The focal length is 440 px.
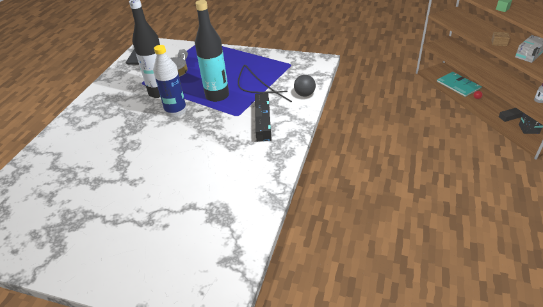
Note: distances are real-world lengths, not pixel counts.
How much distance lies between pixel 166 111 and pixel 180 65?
0.23m

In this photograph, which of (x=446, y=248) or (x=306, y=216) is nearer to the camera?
(x=446, y=248)

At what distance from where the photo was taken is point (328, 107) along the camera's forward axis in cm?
239.7

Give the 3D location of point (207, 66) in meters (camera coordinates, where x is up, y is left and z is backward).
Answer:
(0.254, 0.187, -1.267)

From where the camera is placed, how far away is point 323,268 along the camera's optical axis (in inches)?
65.02

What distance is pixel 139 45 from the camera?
1.26m

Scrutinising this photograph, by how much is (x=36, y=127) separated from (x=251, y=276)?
6.647 feet

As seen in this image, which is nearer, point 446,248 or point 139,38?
point 139,38

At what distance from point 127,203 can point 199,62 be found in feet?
1.53

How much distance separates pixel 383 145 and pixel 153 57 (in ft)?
4.12

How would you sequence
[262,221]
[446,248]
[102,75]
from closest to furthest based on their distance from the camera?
[262,221] → [102,75] → [446,248]

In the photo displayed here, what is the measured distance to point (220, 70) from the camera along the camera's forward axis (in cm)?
128.9

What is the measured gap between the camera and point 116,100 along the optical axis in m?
1.39

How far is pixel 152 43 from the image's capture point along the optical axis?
4.171ft

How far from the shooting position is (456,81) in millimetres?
2457

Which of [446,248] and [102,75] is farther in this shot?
[446,248]

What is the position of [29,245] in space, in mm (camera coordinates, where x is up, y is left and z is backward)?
(-208, 545, -981)

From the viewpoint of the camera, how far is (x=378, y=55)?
2.77 m

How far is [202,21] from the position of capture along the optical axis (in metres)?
1.20

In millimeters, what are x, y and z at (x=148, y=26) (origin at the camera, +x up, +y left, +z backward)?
(367, 354, -1261)

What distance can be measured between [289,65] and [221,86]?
0.28 meters

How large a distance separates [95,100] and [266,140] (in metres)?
0.60

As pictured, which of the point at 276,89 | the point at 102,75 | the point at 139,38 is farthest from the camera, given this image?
the point at 102,75
